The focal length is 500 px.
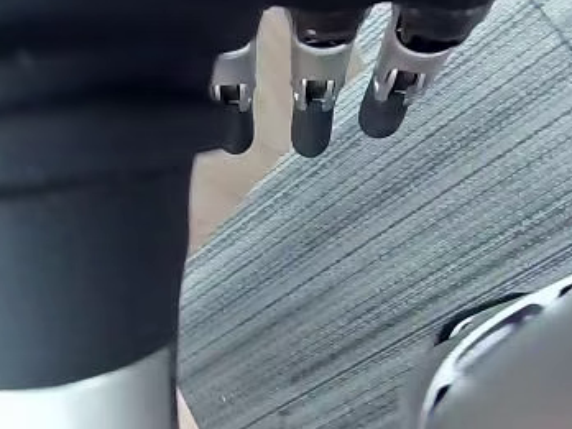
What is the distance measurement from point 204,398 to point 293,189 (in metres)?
0.30

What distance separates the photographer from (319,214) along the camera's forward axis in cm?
63.5

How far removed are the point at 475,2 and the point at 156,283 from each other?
0.08 meters

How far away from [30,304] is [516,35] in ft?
2.12

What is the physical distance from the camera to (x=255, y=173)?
1.997 ft

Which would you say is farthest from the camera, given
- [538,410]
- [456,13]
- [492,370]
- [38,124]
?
[492,370]

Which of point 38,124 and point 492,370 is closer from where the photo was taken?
point 38,124

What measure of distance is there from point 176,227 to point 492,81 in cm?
60.4

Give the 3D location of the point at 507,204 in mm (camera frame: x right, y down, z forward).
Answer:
(238, -9, 571)

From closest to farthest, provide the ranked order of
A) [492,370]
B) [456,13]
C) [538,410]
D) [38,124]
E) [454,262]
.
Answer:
[38,124], [456,13], [538,410], [492,370], [454,262]

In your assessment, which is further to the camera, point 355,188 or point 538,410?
point 355,188

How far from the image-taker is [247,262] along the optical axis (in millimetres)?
655

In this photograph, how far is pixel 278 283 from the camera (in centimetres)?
63.8

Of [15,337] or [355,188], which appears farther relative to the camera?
[355,188]

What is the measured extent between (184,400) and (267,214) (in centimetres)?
28.0

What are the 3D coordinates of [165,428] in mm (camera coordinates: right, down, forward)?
(-16, 29, 63)

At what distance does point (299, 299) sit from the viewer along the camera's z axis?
62.6 centimetres

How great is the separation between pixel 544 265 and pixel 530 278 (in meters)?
0.02

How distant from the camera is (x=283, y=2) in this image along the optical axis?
0.251ft

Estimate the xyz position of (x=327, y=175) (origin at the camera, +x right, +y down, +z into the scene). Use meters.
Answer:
(0.050, -0.048, 0.639)

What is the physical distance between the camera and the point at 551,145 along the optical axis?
1.859 ft

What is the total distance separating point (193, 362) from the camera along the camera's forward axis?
2.159ft

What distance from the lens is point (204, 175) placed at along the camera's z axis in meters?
0.52
